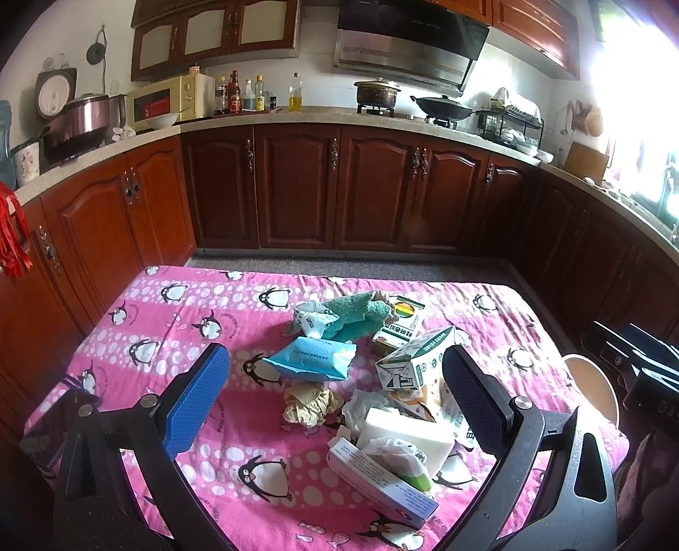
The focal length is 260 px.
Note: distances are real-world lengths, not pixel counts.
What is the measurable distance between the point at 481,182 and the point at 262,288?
52.20 inches

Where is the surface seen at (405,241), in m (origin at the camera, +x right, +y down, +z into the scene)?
(0.387, -0.204, 1.434)

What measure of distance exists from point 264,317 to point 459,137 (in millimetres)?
1247

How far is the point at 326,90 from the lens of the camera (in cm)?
135.3

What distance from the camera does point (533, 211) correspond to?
1.242 meters

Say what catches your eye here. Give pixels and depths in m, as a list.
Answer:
- box (378, 478): 0.163 m
- carton (418, 360): 0.246 m
- table (161, 321): 0.350 m

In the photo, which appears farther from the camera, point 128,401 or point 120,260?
point 120,260

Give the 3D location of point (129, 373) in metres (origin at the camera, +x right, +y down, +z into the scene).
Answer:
(-0.290, 0.134, 0.262)

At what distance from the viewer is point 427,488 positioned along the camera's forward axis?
0.509 feet

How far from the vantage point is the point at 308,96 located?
136.4cm

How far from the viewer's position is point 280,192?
1.229 meters

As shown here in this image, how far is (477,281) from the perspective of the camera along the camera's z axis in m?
1.419

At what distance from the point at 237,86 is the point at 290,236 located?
95.3 cm

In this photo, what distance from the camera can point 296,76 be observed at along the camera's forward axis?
1.156 m

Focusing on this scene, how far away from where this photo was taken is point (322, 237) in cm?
139.5

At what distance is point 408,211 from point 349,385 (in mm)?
1188

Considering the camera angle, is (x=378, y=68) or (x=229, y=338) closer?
(x=229, y=338)

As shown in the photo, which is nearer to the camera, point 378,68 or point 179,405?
point 179,405
